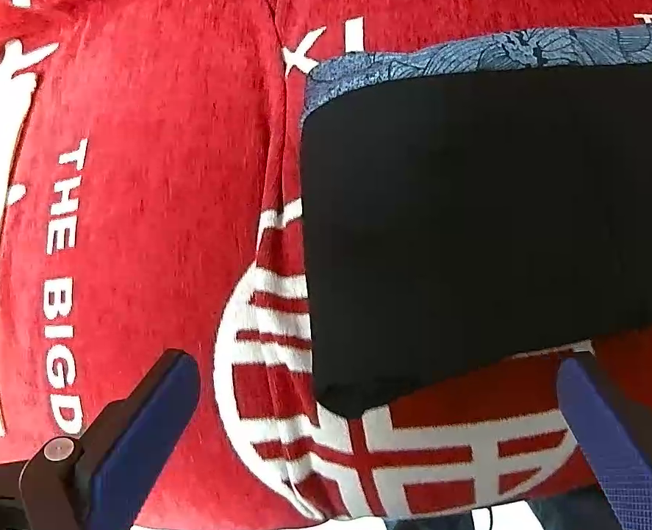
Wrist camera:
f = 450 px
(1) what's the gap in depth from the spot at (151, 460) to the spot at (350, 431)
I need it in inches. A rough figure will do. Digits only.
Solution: 8
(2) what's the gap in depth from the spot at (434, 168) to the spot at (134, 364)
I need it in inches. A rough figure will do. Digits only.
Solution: 3
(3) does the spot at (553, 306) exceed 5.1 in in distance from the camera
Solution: Yes.
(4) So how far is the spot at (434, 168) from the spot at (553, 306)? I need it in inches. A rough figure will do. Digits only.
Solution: 4
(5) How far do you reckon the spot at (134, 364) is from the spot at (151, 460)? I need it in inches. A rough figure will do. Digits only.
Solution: 10
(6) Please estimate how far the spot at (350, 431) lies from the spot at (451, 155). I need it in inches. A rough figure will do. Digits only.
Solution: 8
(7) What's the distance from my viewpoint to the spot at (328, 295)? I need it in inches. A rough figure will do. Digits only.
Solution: 9
